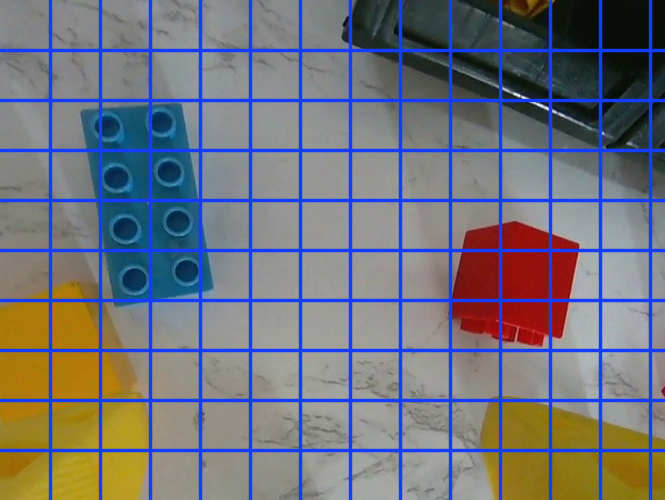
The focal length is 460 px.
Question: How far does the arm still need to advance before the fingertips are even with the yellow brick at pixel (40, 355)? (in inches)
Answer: About 1.1 inches

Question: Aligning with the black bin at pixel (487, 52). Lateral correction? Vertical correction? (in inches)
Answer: Right: 2.4 inches, then up: 2.5 inches

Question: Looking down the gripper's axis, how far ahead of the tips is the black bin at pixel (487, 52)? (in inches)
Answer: About 4.5 inches

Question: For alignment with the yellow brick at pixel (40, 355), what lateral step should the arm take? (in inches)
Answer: Left: 3.0 inches

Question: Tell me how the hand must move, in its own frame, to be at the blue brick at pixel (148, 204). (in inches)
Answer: Left: 2.1 inches, then up: 0.9 inches, then forward: 2.7 inches

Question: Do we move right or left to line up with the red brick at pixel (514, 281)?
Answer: Right

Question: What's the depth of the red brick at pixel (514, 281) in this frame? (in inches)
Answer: About 6.6 inches

